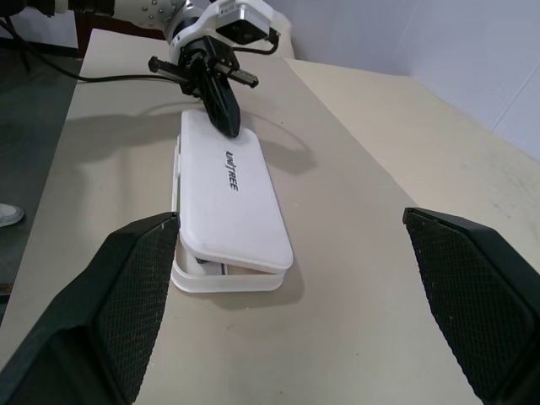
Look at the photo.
the surface at (x=300, y=144) to the surface at (x=517, y=207) dist: 0.306 m
true distance the surface at (x=59, y=154) to the surface at (x=496, y=243): 0.350 m
Distance (the surface at (x=124, y=197), the surface at (x=251, y=358)): 0.173 m
